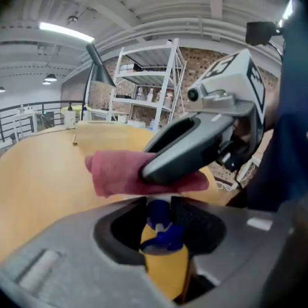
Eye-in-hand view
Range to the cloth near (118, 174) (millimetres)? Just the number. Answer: 88
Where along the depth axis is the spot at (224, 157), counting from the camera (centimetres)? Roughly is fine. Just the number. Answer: 11
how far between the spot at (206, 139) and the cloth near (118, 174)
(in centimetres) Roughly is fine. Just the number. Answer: 9
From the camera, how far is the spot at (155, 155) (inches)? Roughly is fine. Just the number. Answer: 4
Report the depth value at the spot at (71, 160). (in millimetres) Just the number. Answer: 225
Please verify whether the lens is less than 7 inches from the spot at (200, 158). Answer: Yes
